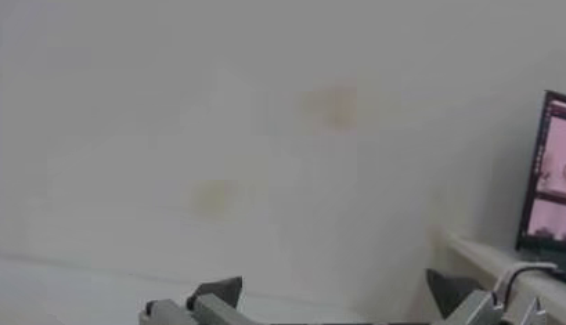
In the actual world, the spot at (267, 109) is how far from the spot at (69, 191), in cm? Around 31.3 cm.
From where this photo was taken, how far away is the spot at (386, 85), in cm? Around 71.2 cm.
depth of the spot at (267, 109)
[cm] Around 69.8 cm.
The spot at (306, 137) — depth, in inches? Around 27.9 in.
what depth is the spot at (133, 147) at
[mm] Around 687 mm.
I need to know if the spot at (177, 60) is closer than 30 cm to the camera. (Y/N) N.
